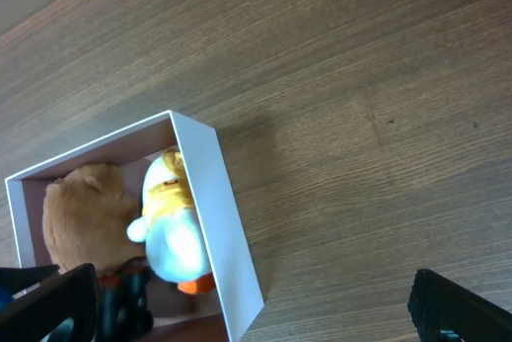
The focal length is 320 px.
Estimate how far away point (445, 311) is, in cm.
7.9
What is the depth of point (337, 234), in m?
0.307
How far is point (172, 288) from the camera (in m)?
0.349
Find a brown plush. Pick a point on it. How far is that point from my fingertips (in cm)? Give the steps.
Where the fingertips would meet: pixel (259, 280), depth ≈ 9.5 cm
Brown plush: pixel (91, 212), depth ≈ 29.2 cm
Ahead = object depth - fingertip depth = 29.2 - 9.5 = 19.7 cm
Right of the fingertips ≈ -15.5 cm
Down from the fingertips ≈ 1.0 cm
Straight-line distance = √(ahead² + right² + down²) = √(19.7² + (-15.5)² + 1.0²) = 25.1 cm
